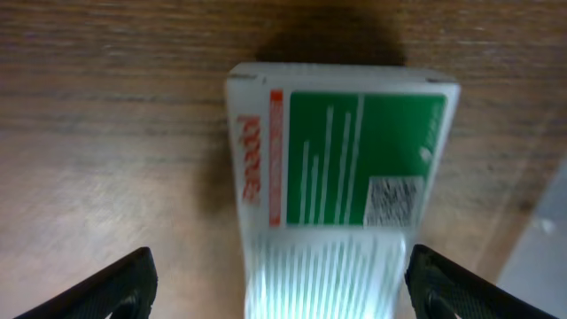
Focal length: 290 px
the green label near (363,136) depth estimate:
6 centimeters
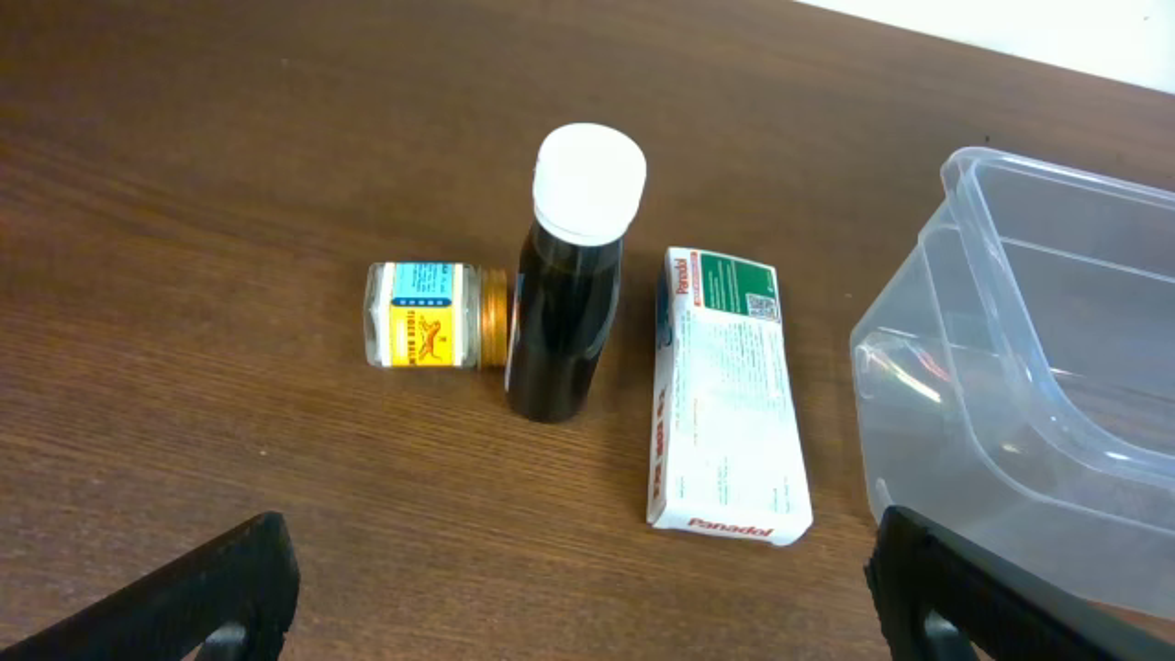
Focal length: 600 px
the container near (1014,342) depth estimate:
17 centimeters
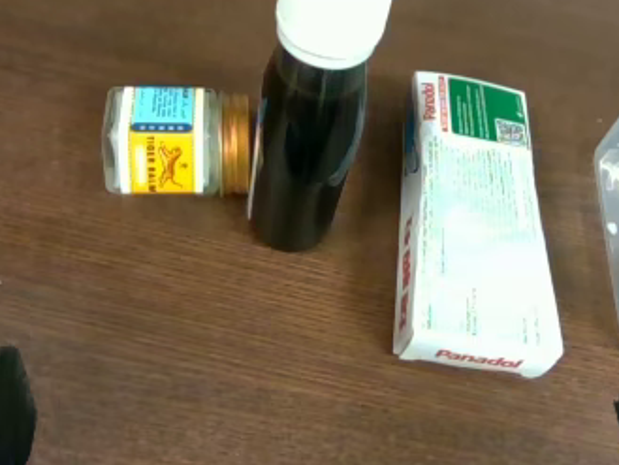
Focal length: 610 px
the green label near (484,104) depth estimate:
26 centimeters
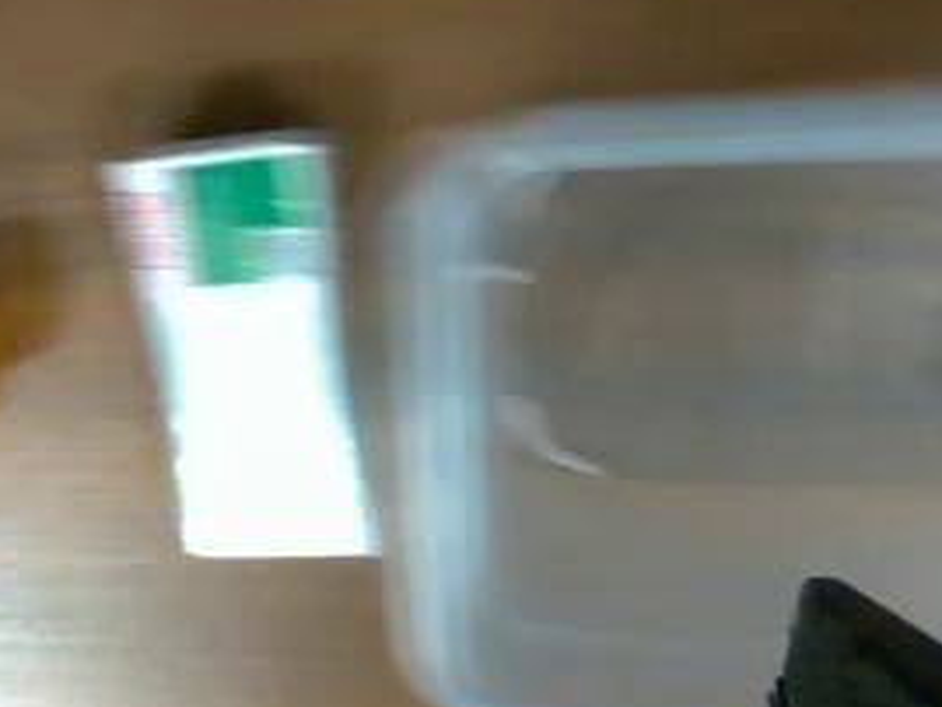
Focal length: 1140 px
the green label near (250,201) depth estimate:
30 centimeters
